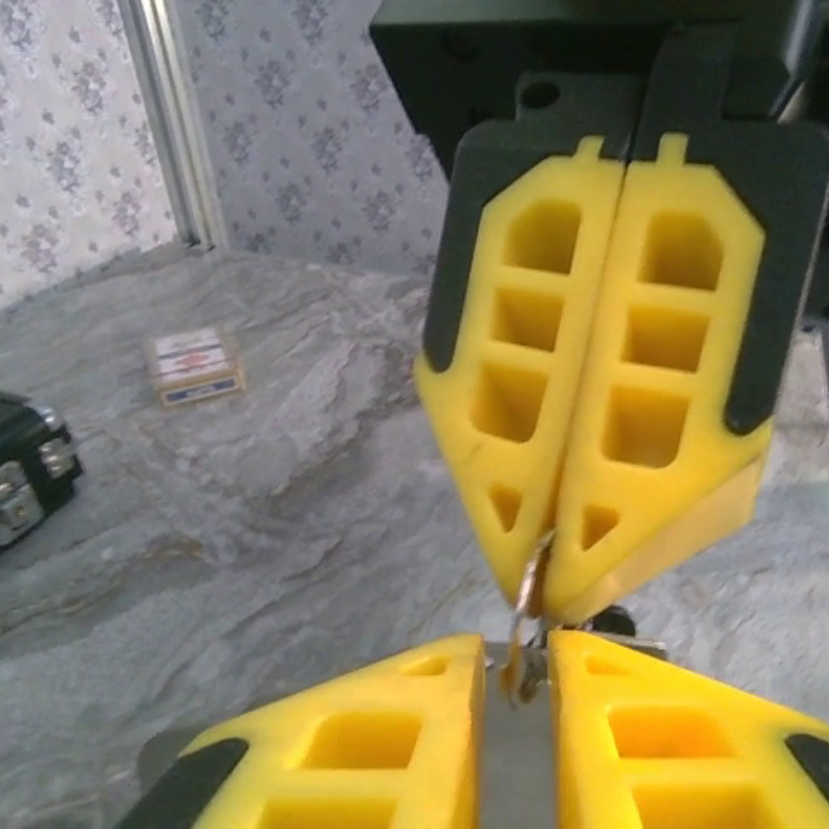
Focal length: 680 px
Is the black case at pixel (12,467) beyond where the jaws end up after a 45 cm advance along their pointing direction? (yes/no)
No.

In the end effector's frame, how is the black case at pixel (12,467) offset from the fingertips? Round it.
26 cm left, 10 cm down, 23 cm forward.

